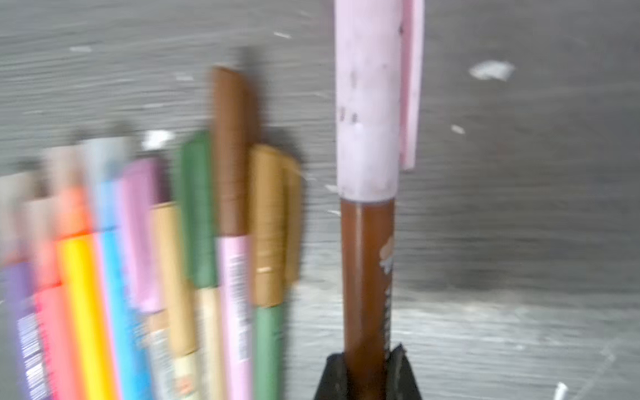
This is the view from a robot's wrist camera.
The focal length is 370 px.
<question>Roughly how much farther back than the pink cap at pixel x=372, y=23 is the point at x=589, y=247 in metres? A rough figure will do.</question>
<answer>~0.06 m</answer>
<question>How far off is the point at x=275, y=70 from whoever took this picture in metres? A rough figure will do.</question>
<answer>~0.15 m</answer>
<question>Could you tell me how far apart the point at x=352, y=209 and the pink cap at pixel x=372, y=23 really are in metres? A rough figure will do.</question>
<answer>~0.03 m</answer>
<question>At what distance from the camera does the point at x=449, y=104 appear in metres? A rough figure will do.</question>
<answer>~0.13 m</answer>
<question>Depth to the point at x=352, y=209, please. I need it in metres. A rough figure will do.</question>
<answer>~0.08 m</answer>
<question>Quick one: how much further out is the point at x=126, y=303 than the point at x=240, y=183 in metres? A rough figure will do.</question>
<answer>~0.03 m</answer>
